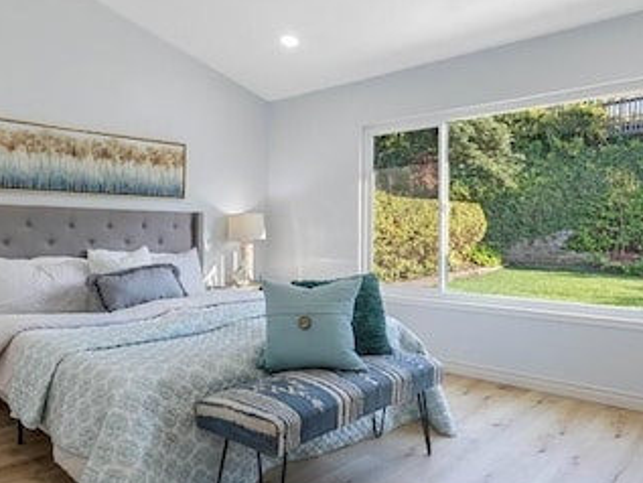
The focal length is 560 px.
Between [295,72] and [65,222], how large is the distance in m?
2.27

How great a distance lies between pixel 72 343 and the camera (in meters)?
2.37

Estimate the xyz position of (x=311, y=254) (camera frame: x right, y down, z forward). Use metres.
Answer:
(-0.11, 0.12, 5.14)

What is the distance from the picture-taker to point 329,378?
228 centimetres

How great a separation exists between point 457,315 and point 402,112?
1.66m

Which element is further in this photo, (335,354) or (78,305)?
(78,305)

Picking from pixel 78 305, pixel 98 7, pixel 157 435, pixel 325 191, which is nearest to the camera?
pixel 157 435

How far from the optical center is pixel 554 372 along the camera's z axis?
12.5ft

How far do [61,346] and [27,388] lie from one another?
24cm

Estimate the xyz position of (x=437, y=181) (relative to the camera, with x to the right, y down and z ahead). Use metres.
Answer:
(0.91, -0.49, 4.52)

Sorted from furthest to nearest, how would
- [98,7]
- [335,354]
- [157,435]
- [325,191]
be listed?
[325,191]
[98,7]
[335,354]
[157,435]

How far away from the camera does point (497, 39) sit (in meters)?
3.90

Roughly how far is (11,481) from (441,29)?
11.9ft

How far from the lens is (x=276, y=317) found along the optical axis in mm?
2457

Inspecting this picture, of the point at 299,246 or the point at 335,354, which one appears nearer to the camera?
the point at 335,354

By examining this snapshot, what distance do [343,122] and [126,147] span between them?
1.86 m

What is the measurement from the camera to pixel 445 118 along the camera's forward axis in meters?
4.40

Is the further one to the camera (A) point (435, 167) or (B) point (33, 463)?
(A) point (435, 167)

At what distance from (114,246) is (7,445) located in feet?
5.56

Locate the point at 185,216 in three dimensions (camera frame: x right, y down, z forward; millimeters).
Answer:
(-1169, -220, 4662)

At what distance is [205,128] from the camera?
489 cm

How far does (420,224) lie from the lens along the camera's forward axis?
4.62 meters

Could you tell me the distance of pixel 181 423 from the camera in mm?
2017
